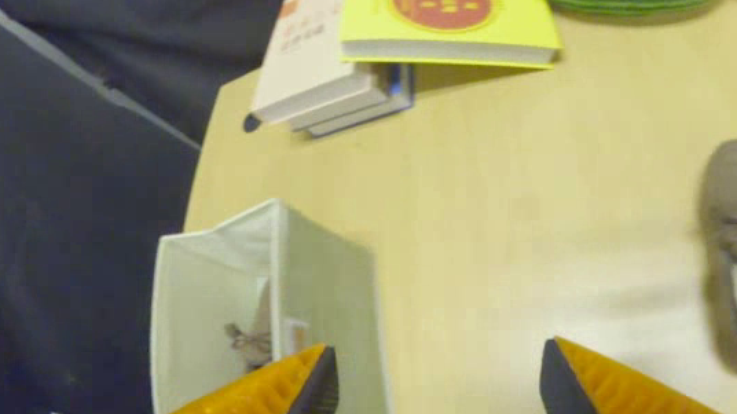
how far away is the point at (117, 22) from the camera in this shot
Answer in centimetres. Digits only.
75.5

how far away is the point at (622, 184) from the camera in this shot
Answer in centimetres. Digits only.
39.4

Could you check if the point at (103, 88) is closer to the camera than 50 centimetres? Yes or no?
No.

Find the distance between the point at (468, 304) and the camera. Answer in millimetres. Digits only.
429

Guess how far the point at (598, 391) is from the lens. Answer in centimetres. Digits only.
10.3

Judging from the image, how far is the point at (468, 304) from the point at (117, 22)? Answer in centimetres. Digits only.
90.9

